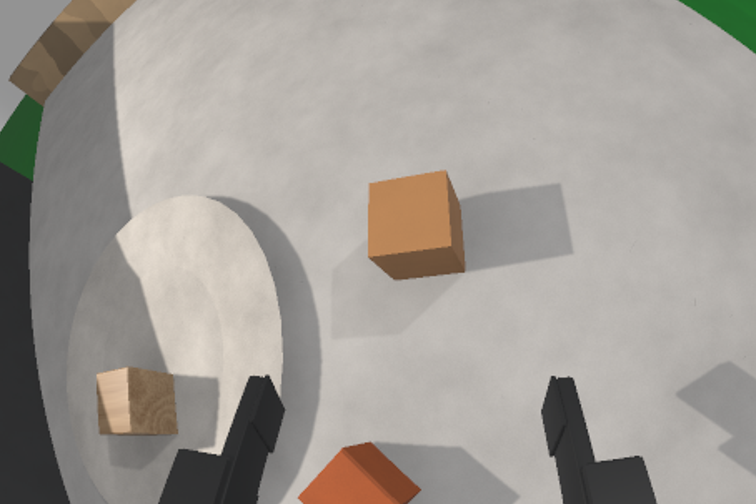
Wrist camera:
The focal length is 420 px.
need to line the fingers up with the plate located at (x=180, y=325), which way, left or right? Answer: left
Relative to the fingertips, is the block located at (x=135, y=403) or the cube located at (x=358, y=494) nearer? Answer: the cube
Along the direction of approach, how far does the cube located at (x=415, y=227) lie ahead of the tips? Answer: about 3.9 in
How far is the fingertip position from the spot at (x=362, y=338)? Answer: about 4.6 in
Fingertips to the spot at (x=608, y=185): how far? Answer: about 6.8 in
What's the horizontal offset of the spot at (x=706, y=62) from the tool tip in this view? Answer: right: 8.0 in
